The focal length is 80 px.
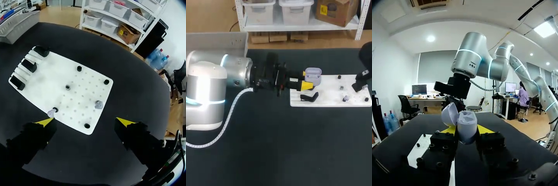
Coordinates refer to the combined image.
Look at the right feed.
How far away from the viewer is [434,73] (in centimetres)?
277.2

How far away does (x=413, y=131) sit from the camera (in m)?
0.335

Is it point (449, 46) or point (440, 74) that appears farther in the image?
point (440, 74)

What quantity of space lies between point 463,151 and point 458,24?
2104 millimetres

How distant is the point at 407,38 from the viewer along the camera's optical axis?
148.8 centimetres

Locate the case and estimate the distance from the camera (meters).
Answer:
(467, 126), 0.093 meters

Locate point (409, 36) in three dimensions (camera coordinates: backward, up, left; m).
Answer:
(-1.416, 1.546, 1.518)

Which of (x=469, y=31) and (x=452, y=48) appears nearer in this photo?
(x=469, y=31)

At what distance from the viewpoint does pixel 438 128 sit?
415mm

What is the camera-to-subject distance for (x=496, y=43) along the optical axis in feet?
7.076

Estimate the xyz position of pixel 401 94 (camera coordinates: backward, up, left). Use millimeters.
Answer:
(-2043, -45, 2034)

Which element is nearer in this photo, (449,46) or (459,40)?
(459,40)

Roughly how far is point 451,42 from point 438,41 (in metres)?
0.438

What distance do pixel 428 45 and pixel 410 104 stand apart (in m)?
2.191

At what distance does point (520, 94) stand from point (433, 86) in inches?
111.98

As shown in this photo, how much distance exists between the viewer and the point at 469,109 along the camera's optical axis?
5.505 ft

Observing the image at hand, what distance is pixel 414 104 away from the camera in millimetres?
2550

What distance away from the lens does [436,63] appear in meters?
2.767
